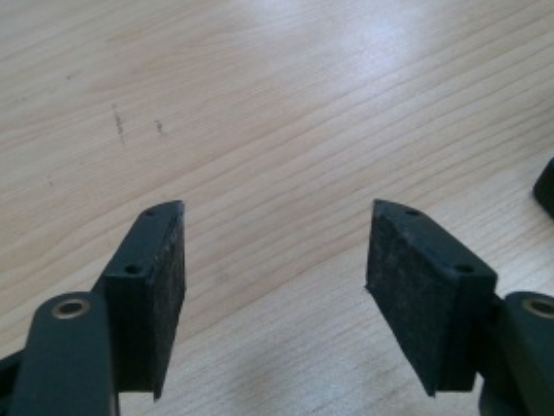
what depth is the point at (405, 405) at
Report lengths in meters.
Approximately 0.127m.

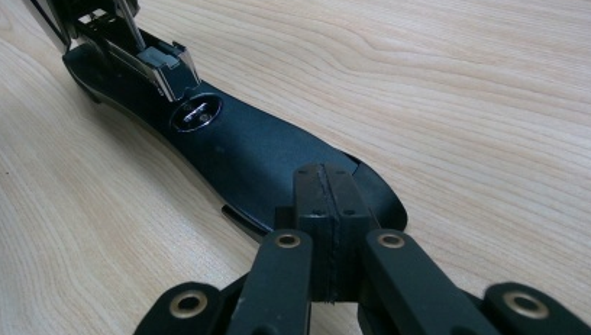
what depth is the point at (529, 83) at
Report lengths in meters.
Approximately 0.160m.

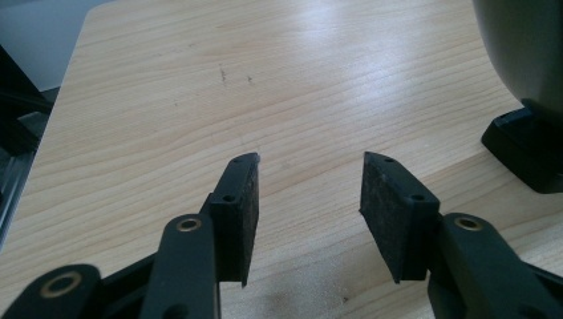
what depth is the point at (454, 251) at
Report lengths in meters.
Approximately 0.061m.

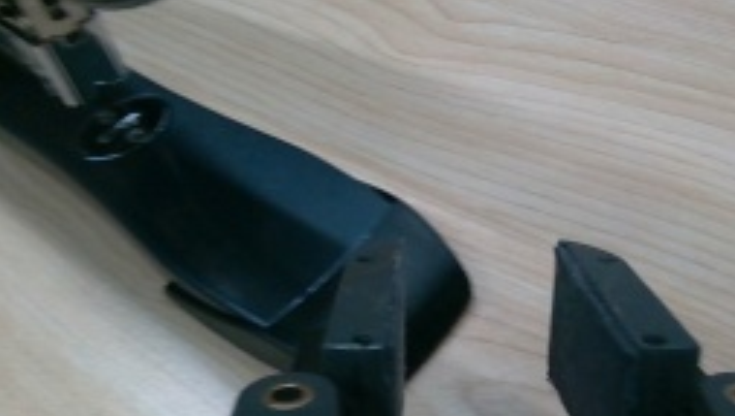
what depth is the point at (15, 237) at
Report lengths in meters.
Approximately 0.184m.

